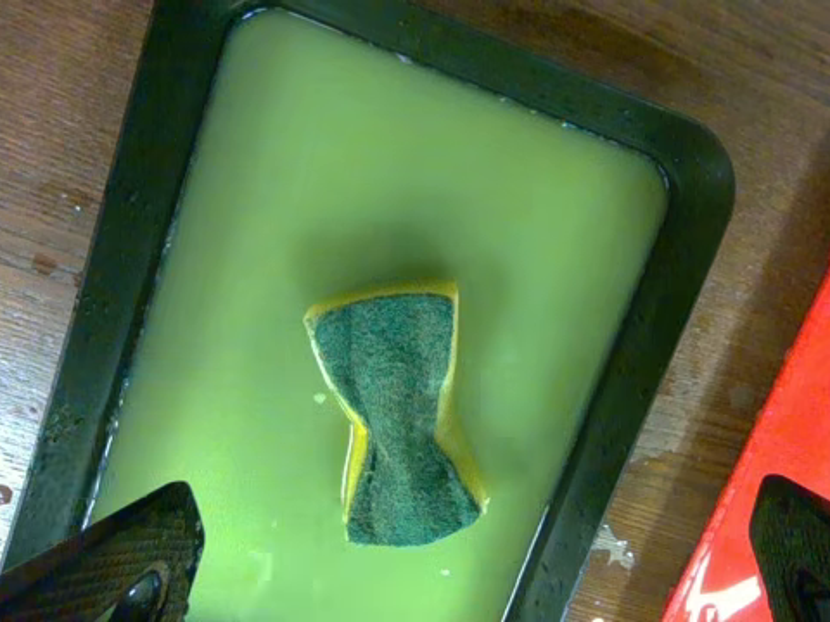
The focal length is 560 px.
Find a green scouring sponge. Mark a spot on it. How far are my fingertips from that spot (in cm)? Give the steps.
Where the fingertips would meet: pixel (476, 511), depth ≈ 9.5 cm
Green scouring sponge: pixel (381, 330), depth ≈ 19.3 cm
Ahead = object depth − fingertip depth = 19.3 − 9.5 = 9.8 cm
Right of the fingertips ≈ -3.3 cm
Down from the fingertips ≈ -2.8 cm
Distance = √(ahead² + right² + down²) = √(9.8² + (-3.3)² + (-2.8)²) = 10.7 cm
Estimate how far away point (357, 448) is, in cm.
21.2
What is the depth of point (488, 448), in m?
0.23
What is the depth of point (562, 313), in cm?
22.5
